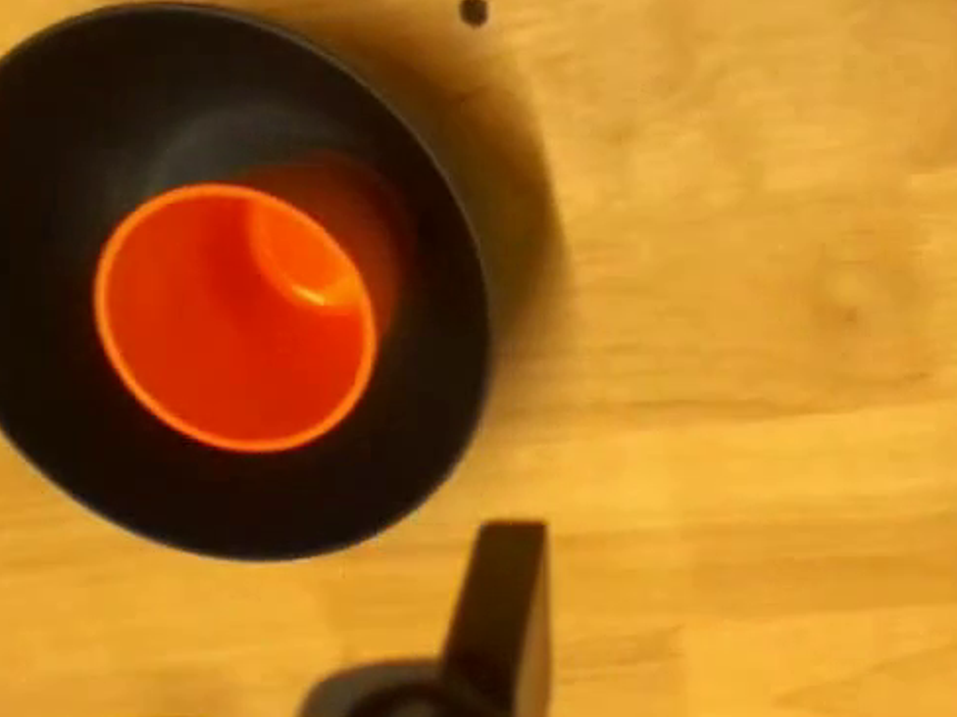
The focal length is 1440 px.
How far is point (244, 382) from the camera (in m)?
0.451
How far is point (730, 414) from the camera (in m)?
0.480
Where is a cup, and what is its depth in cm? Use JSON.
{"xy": [208, 341], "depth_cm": 44.9}
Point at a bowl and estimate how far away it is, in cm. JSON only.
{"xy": [26, 238], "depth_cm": 44.8}
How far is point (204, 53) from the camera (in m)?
0.421
